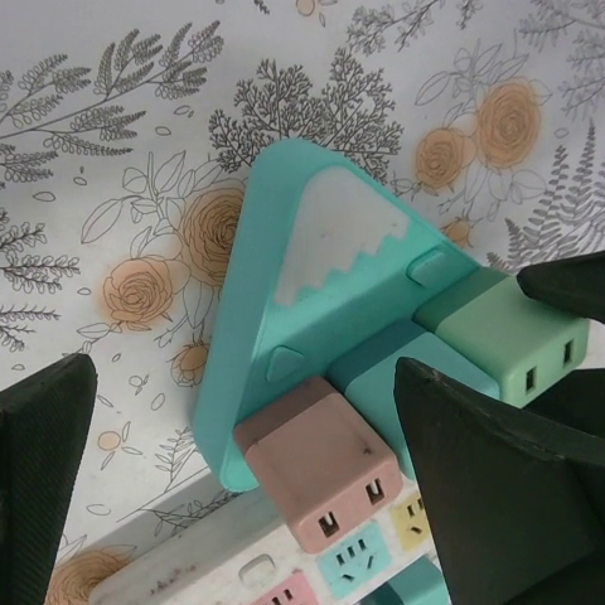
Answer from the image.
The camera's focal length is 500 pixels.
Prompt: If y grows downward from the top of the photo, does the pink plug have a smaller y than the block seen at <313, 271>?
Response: no

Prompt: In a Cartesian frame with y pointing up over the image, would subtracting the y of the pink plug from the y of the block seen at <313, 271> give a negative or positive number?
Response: positive

